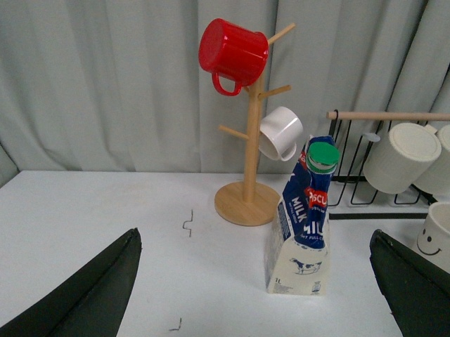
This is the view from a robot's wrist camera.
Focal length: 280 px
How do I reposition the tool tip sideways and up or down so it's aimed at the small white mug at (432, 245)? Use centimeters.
27.0 to the right and 20.3 down

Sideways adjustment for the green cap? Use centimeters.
8.3 to the right

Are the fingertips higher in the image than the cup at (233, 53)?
No

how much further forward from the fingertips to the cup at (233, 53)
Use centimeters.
29.0

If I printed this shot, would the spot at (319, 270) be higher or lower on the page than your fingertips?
Lower

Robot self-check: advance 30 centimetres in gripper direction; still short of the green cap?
No

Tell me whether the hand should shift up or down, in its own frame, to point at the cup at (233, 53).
up

